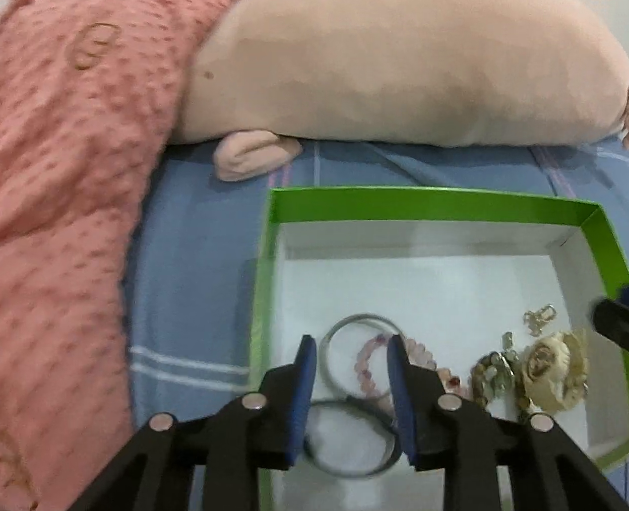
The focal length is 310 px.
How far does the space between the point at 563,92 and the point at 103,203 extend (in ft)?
1.515

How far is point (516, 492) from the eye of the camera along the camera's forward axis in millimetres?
45

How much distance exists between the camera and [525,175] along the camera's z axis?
0.295 metres

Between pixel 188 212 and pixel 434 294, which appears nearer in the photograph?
pixel 434 294

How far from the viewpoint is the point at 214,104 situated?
0.270 metres

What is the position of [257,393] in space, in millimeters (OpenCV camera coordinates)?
(-17, 39, 82)

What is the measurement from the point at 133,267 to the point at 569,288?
0.402 metres

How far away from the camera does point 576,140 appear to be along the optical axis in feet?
0.899

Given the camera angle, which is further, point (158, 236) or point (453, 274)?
point (158, 236)

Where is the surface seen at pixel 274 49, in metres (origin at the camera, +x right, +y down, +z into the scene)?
(-0.042, -0.190, 0.241)

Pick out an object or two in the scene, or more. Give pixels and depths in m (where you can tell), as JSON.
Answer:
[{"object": "large pink plush pig", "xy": [399, 55], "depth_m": 0.227}, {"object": "pink dotted blanket", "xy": [37, 227]}, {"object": "green-rimmed box", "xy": [430, 202], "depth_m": 0.199}, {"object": "silver bangle", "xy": [349, 328]}, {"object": "dark ring", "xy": [349, 471]}, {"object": "flower bracelet", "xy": [553, 370]}]

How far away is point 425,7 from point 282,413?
1.063 feet

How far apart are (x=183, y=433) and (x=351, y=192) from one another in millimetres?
164

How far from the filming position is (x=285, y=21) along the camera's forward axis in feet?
0.763

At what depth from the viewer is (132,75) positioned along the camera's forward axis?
204mm

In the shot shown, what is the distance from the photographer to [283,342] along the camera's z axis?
215mm

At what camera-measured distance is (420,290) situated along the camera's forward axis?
0.231m
